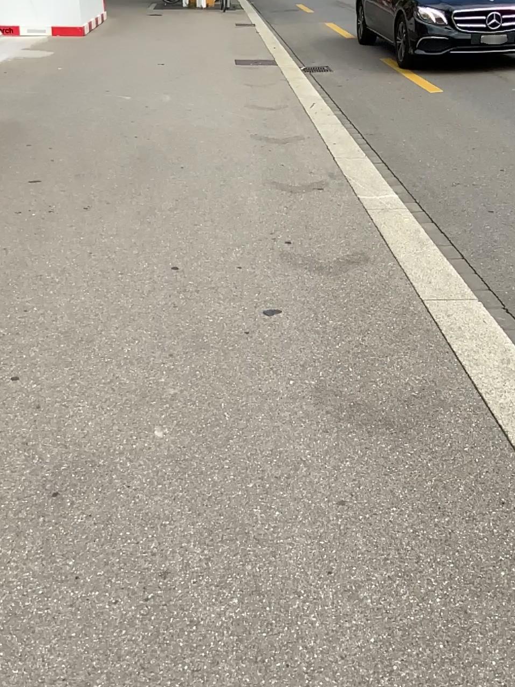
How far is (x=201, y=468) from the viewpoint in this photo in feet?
8.09

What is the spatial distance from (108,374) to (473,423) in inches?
48.2

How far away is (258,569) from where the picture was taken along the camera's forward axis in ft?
6.82

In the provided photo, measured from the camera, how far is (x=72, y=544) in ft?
7.03

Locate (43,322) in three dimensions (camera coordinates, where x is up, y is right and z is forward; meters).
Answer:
(0.08, -0.83, 3.34)

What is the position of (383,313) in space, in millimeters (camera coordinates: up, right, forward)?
(120, 515, 3502)

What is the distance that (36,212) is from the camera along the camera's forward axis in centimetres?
461

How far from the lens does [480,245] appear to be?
4474 millimetres

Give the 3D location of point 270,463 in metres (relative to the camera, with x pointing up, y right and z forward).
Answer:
(-0.35, 0.04, 2.49)

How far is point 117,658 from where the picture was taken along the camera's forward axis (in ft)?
5.94

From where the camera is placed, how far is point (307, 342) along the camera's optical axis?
324cm

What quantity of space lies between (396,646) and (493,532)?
0.51m

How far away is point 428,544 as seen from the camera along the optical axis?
2179 mm

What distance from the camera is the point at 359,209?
4824 mm

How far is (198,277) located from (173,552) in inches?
74.1

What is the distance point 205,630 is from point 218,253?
8.08 ft
